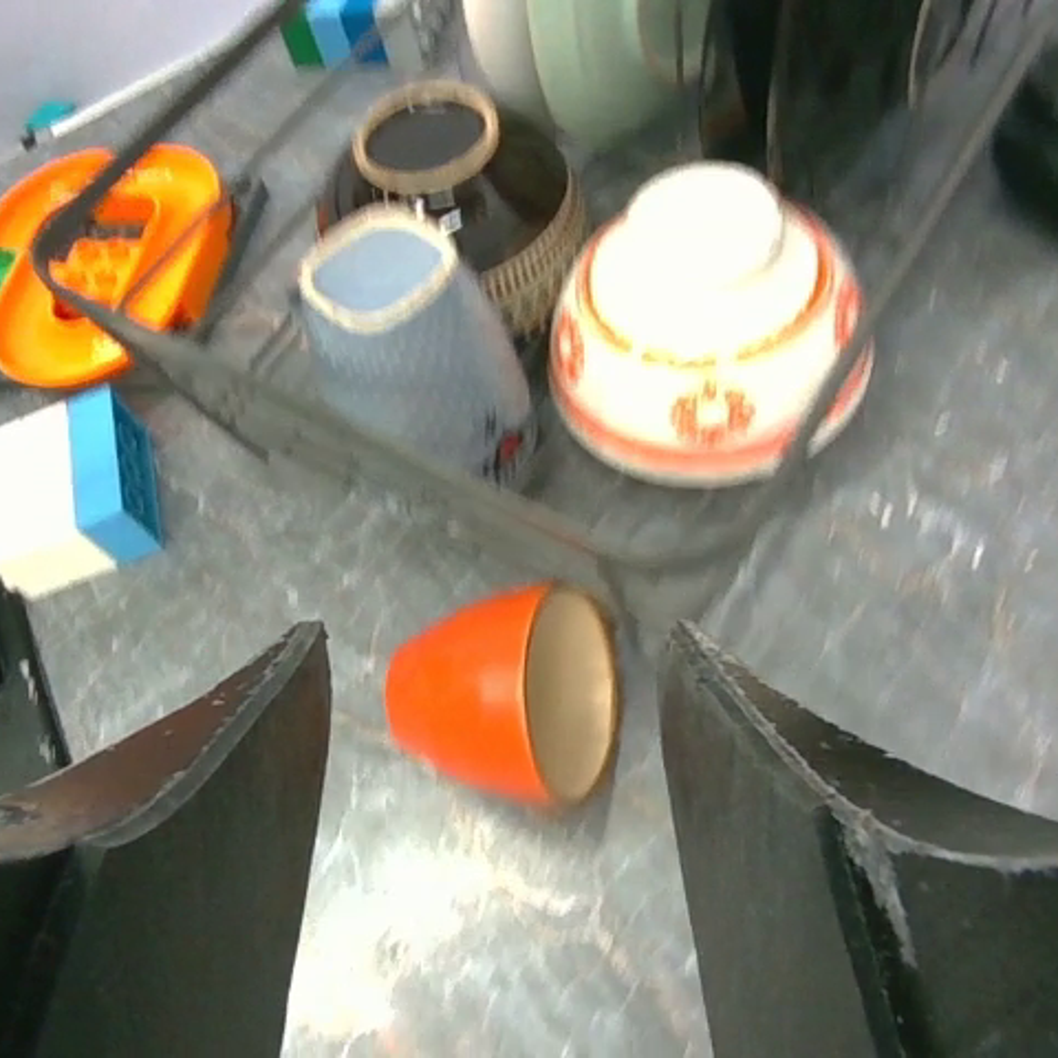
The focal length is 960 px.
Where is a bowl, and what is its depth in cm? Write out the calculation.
Location: (706, 314)
Edges: (619, 470), (773, 188)
Size in pixels = sqrt((773 - 619)^2 + (470 - 188)^2) = 321 px
Actual size ≈ 10.0 cm
Distance = focal length * actual size / size in pixels = 960 * 10.0 / 321 = 29.9 cm
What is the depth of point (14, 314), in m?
0.43
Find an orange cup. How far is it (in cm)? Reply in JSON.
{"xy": [505, 673], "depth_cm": 25.4}
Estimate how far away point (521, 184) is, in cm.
33.9
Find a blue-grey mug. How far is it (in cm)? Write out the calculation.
Location: (408, 336)
Edges: (320, 391), (502, 324)
Size in pixels = sqrt((502 - 320)^2 + (391 - 324)^2) = 194 px
Actual size ≈ 5.9 cm
Distance = focal length * actual size / size in pixels = 960 * 5.9 / 194 = 29.2 cm
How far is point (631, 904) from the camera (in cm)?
28.0
